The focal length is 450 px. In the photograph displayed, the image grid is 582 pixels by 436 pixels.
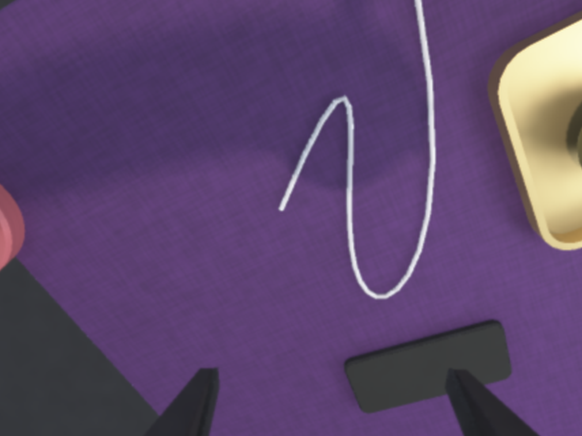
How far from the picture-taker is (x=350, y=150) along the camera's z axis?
31.0 cm

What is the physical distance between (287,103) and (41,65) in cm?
16.0

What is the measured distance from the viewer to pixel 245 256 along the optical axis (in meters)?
0.352

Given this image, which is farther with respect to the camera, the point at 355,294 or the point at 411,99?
the point at 355,294

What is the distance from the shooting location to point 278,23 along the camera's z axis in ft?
0.910

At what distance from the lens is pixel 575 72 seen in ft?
0.938

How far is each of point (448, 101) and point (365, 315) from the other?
185 millimetres

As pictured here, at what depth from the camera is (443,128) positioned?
30.6 centimetres

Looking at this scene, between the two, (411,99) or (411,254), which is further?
(411,254)

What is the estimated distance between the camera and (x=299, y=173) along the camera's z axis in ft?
1.053

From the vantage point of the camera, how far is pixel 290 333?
38.6cm

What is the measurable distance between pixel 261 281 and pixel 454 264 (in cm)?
15.6

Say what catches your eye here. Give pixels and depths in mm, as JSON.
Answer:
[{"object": "phone", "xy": [427, 366], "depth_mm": 391}, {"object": "tray", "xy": [560, 112], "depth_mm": 297}]

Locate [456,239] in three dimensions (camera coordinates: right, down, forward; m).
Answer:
(0.129, 0.017, 0.345)

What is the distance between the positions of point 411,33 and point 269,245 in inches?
7.07

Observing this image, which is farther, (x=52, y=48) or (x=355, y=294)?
(x=355, y=294)

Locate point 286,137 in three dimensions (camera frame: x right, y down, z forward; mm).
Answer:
(-3, -56, 310)

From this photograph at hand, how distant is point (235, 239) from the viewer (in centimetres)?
34.5
